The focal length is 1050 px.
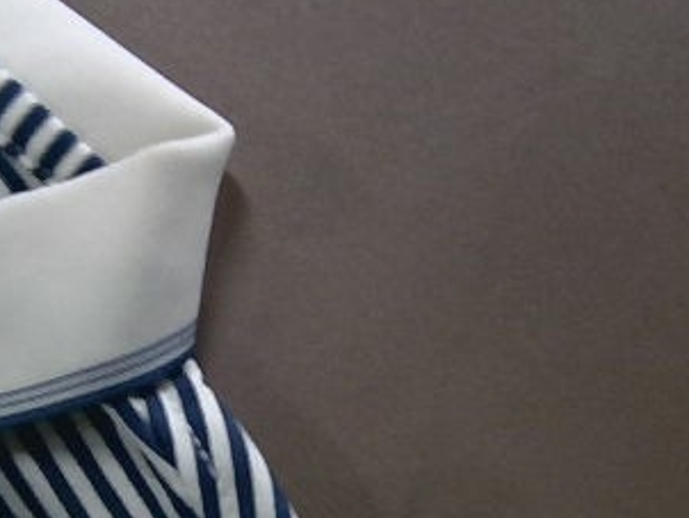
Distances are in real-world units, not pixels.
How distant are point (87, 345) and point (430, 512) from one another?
0.067 m

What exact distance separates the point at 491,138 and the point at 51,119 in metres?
0.081

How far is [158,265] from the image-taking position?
0.187 m

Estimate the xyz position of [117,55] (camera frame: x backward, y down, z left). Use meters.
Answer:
(-0.196, -0.038, 0.042)

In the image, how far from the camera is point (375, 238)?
0.645 feet

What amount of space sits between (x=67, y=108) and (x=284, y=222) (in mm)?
45

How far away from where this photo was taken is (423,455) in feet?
0.610

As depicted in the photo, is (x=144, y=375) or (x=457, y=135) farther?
(x=457, y=135)

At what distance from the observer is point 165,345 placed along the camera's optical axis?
184 millimetres

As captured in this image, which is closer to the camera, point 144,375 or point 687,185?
point 144,375

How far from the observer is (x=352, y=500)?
183 millimetres

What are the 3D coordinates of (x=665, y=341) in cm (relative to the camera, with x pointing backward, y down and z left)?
(-19.4, 1.5, -5.6)

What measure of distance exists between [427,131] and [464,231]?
0.020 meters

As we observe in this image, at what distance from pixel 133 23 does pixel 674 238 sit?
0.354ft

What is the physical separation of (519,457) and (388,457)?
0.073ft

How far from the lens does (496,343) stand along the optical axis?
0.631 ft

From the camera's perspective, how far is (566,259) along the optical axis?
0.197m

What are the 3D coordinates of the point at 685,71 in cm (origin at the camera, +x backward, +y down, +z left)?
(-20.8, -3.4, -6.2)

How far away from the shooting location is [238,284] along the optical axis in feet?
0.634

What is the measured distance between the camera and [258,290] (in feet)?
0.633
